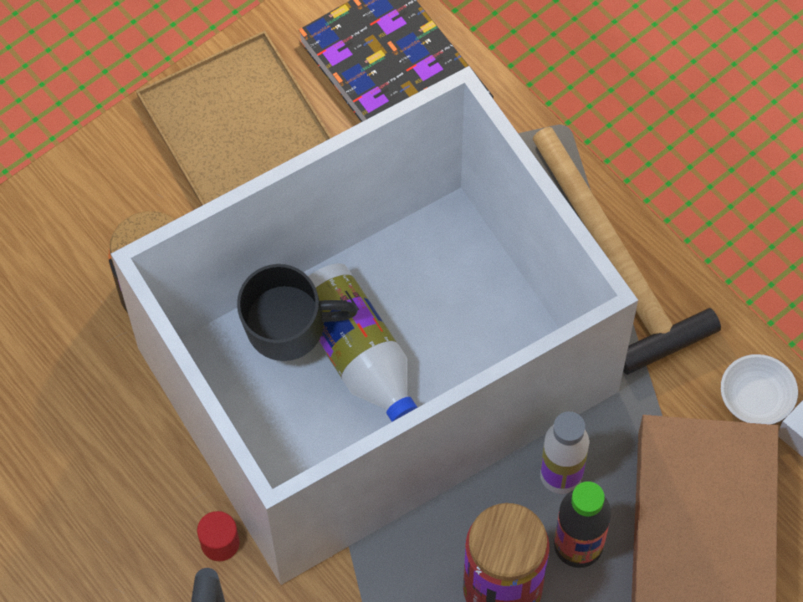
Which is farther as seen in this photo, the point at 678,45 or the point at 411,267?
the point at 678,45

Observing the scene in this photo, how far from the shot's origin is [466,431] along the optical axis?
2.048 meters

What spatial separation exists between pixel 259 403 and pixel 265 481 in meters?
0.275

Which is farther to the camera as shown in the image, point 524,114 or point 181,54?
point 181,54

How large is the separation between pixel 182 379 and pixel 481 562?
1.073 ft

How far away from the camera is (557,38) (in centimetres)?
309.8

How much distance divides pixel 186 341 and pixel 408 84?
0.378 metres

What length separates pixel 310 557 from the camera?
210.3 centimetres

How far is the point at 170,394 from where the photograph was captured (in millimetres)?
2175

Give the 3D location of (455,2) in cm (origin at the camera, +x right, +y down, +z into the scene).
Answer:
(7.9, -43.6, 312.6)

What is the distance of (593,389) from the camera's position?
2.157m

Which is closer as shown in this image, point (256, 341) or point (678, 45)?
point (256, 341)

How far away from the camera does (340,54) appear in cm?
235.9

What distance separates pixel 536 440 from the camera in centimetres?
218.7

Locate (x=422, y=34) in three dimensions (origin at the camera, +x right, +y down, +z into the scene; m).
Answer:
(0.024, -0.294, 2.369)

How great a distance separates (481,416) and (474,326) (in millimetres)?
217

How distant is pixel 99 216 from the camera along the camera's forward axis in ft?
7.559
